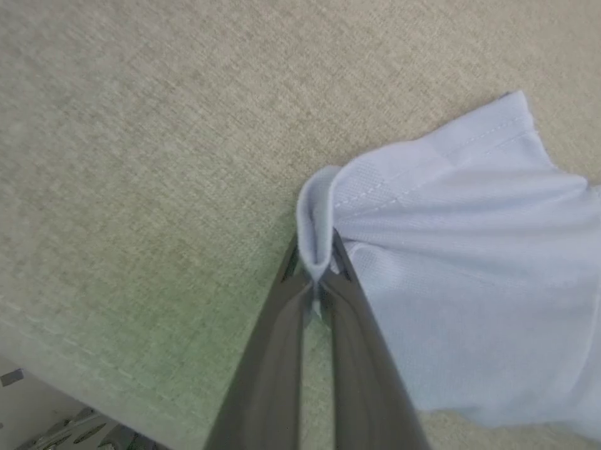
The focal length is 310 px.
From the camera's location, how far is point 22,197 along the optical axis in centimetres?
8.7

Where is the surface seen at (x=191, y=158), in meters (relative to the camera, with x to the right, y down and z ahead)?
(-0.035, -0.022, 0.098)

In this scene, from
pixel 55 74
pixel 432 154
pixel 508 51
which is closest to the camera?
pixel 55 74

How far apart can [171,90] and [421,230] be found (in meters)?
0.10

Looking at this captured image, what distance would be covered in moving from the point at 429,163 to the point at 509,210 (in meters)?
0.04

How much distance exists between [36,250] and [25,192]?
17 millimetres

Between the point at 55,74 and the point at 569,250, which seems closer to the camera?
the point at 55,74

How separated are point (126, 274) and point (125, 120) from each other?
47 mm

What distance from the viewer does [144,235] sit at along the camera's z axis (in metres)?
0.10

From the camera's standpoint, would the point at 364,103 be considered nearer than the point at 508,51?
Yes

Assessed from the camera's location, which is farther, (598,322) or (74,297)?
(598,322)

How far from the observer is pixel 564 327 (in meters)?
0.12

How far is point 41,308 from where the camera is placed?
9.2 cm

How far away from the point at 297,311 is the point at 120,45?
0.318ft

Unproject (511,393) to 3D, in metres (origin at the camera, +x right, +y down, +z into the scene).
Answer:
(0.077, 0.062, 0.109)

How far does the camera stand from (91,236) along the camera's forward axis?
9.2cm

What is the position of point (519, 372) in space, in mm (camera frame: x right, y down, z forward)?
(81, 54, 110)

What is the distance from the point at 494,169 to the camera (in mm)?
120

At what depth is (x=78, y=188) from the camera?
9.0 cm

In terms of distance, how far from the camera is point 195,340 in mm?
100

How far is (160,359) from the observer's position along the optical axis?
9.9 centimetres

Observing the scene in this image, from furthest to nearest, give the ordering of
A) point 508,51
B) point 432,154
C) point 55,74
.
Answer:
point 508,51 → point 432,154 → point 55,74

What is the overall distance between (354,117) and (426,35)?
0.06 meters
